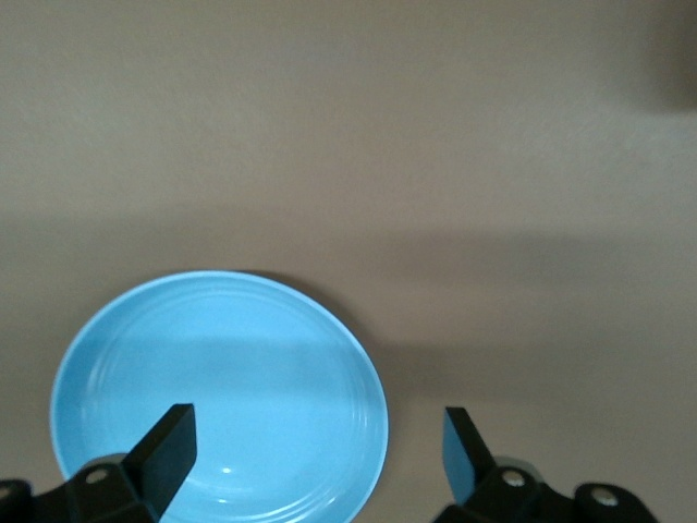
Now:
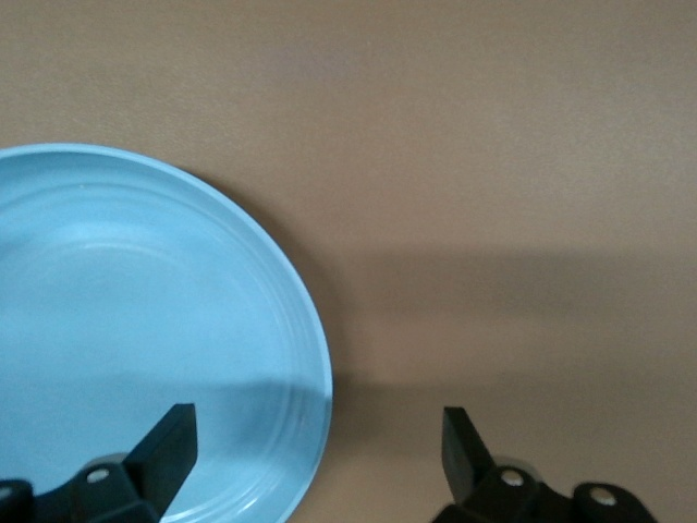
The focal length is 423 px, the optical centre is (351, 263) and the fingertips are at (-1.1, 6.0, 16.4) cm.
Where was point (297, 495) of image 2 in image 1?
[369, 491]
